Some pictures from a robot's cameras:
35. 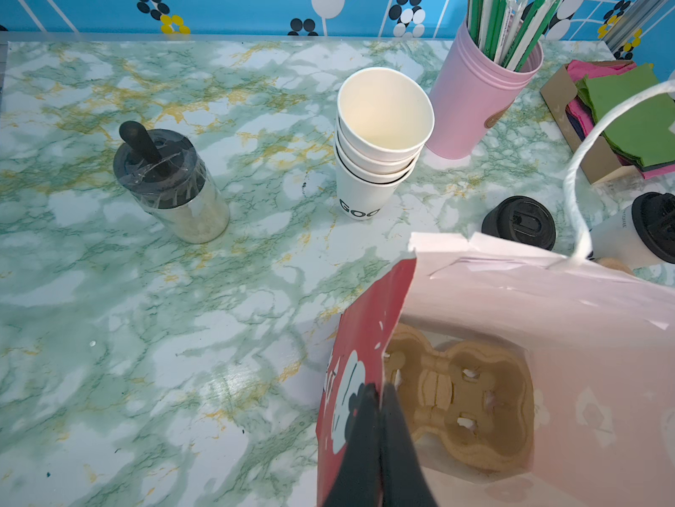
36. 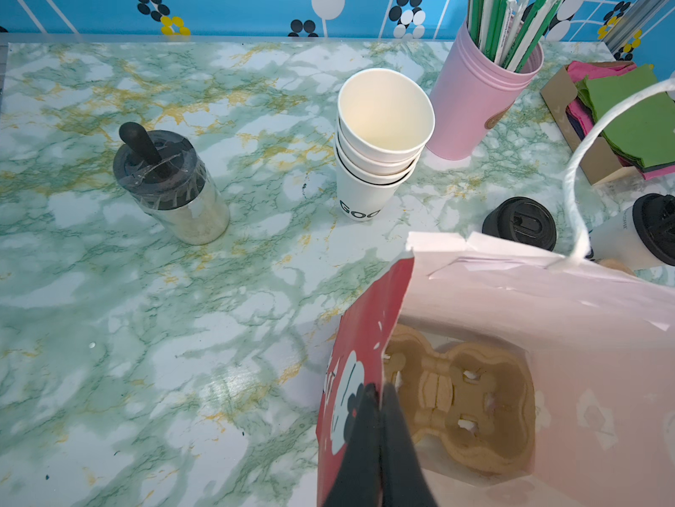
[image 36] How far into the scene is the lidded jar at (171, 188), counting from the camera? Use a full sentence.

The scene depth at the lidded jar at (171, 188) is 25.8 cm.

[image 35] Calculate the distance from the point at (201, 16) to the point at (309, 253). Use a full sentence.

The Euclidean distance from the point at (201, 16) to the point at (309, 253) measures 39.2 cm.

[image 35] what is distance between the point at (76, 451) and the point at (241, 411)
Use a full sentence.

The point at (241, 411) lies at a distance from the point at (76, 451) of about 13.2 cm.

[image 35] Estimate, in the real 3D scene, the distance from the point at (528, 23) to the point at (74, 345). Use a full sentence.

The distance of the point at (528, 23) from the point at (74, 345) is about 52.2 cm.

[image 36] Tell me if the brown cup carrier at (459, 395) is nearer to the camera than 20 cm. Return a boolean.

false

